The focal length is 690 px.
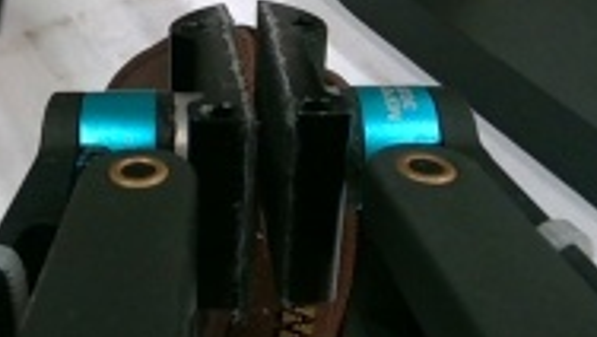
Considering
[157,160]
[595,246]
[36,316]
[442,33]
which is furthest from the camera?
[442,33]

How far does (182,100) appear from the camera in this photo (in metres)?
0.10

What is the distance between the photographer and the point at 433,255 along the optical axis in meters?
0.07

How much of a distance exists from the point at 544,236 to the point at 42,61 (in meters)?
0.26

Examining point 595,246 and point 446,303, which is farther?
point 595,246

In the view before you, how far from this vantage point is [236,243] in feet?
0.31

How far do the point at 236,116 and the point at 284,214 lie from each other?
15mm

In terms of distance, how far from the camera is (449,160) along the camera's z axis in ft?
0.27

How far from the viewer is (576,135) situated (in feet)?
0.85

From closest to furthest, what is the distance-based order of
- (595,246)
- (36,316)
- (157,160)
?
1. (36,316)
2. (157,160)
3. (595,246)

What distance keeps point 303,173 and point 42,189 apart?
3.3cm

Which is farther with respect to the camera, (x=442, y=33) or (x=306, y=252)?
(x=442, y=33)

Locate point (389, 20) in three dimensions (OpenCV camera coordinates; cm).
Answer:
(3.9, -6.6, 31.3)

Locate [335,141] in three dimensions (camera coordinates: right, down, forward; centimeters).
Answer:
(0.4, -0.4, 9.0)

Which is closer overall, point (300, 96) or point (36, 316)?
point (36, 316)

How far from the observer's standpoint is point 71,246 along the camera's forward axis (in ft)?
0.20

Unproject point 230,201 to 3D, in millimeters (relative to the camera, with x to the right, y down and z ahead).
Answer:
(-9, 4, 92)

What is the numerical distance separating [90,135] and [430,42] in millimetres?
232

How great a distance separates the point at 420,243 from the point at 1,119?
237 millimetres

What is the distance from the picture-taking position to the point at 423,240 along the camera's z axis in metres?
0.07

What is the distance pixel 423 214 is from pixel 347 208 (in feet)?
0.08

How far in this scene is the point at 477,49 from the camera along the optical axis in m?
0.28

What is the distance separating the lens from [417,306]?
69 mm
